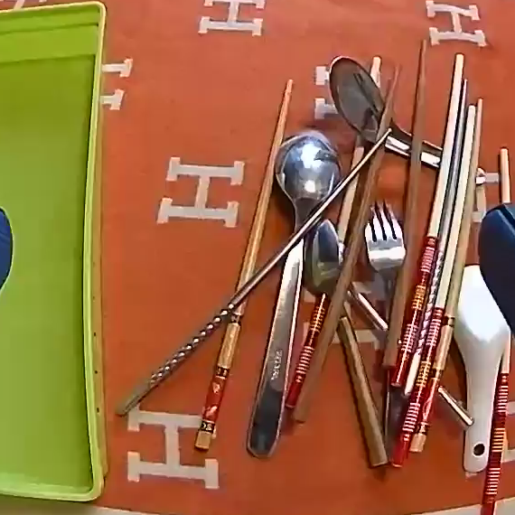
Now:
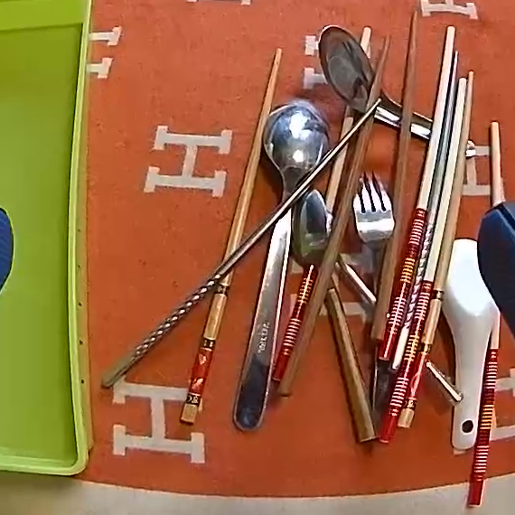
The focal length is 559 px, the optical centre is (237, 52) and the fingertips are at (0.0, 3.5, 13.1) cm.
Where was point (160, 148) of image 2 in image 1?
[173, 179]
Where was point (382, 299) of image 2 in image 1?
[394, 326]
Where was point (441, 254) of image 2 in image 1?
[452, 281]
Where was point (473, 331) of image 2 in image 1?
[485, 356]
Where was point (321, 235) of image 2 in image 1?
[333, 264]
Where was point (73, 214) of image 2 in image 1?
[88, 245]
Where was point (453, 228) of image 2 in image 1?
[463, 255]
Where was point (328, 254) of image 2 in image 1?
[340, 282]
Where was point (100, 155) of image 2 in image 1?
[114, 187]
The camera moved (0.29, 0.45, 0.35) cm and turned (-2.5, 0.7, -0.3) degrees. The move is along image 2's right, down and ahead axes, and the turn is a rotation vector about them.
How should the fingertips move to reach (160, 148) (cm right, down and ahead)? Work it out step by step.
In image 1: (173, 179)
Lens distortion: small
Without the rotation = (173, 179) rotated by (2.5, -0.7, 0.3) degrees = (166, 153)
Disparity in x = 166 - 160 = 6 px, too small to triangulate
Depth by eye: about 33.0 cm
Right of the camera: about -4.7 cm
Down from the camera: about 5.8 cm
Offset = (right, down, depth) - fingertips = (-4.7, 5.8, 33.0) - (0.0, 3.5, 13.1) = (-4.7, 2.3, 19.9) cm
Between the fingers? no
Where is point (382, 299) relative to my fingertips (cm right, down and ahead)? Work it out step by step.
In image 1: (394, 326)
Lens distortion: too large to triangulate
Depth by eye: about 26.2 cm
Right of the camera: about 7.5 cm
Down from the camera: about 12.8 cm
Offset = (right, down, depth) - fingertips = (7.5, 12.8, 26.2) - (0.0, 3.5, 13.1) = (7.5, 9.3, 13.1) cm
Between the fingers? no
